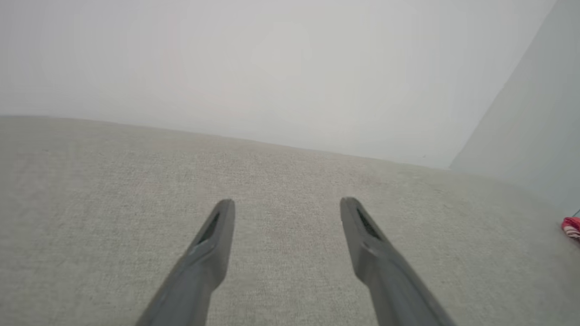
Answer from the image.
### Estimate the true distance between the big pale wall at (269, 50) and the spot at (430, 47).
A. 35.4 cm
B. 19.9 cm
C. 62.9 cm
A

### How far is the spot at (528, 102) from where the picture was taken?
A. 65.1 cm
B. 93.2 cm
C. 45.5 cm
A

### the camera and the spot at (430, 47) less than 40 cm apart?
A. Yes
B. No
B

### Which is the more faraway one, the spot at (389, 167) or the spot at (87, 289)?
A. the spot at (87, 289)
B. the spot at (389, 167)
B

